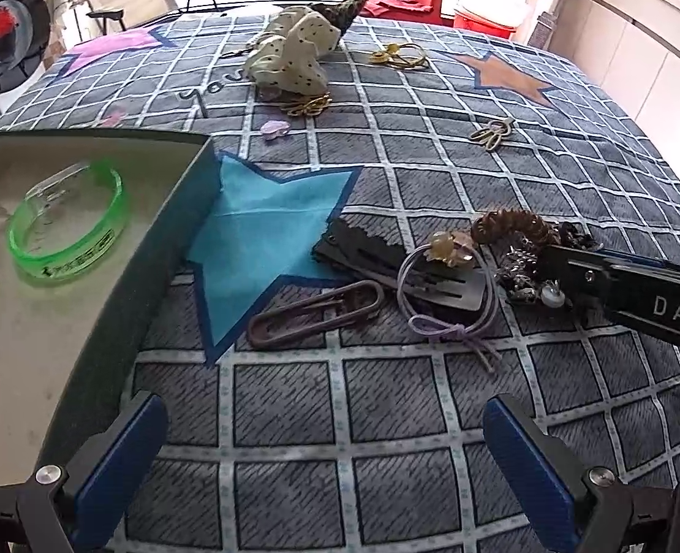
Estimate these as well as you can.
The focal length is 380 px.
the white tray at column 13, row 357 distance from viewpoint = 0.126m
nearest pick (the spot at pixel column 87, row 374, the brown clip at column 317, row 314) = the spot at pixel column 87, row 374
the spot at pixel column 509, row 330 z distance from camera = 0.163m
